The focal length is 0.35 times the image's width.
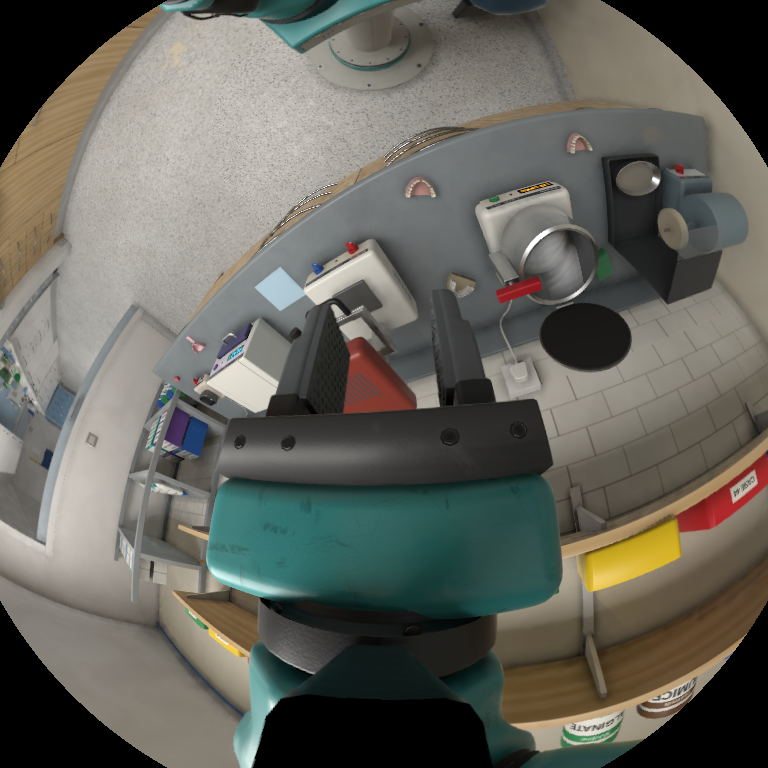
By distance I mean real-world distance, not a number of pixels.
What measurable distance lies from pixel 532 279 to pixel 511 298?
0.184 ft

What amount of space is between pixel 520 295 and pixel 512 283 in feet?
0.10

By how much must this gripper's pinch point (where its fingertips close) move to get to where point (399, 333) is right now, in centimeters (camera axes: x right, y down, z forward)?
(4.7, -12.9, 68.9)

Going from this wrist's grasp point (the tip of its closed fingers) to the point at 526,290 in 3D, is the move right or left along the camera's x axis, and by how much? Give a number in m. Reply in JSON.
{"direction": "right", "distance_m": 0.258}

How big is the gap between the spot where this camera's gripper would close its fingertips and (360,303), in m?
0.51

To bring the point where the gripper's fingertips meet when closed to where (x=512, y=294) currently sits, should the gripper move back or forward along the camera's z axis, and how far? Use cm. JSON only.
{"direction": "forward", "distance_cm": 29.7}

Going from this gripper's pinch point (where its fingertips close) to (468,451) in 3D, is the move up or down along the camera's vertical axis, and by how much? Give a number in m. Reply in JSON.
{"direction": "down", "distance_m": 0.045}

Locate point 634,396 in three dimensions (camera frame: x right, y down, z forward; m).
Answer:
(0.617, 0.031, 0.448)

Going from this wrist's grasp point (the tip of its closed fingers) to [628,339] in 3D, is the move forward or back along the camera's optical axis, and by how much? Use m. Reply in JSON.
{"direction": "forward", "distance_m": 0.199}

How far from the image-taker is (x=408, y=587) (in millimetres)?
43

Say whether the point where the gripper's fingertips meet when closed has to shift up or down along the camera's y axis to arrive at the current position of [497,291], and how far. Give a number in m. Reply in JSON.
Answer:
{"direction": "up", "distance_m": 0.141}

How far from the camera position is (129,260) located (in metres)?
1.19

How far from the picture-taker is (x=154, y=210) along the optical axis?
967 mm

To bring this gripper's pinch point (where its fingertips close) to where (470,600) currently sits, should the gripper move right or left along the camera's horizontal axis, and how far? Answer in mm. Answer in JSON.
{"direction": "right", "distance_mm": 17}

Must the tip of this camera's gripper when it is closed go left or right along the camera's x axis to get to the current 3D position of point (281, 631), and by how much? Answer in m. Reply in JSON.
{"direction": "left", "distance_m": 0.022}

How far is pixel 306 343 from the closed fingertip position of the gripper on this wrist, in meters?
0.04

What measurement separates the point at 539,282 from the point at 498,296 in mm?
84

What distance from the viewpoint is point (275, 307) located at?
71.5 centimetres

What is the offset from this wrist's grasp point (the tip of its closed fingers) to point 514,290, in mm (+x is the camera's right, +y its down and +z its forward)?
(234, -140, 291)

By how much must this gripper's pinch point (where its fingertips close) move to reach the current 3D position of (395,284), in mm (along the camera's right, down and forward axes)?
(25, -198, 448)
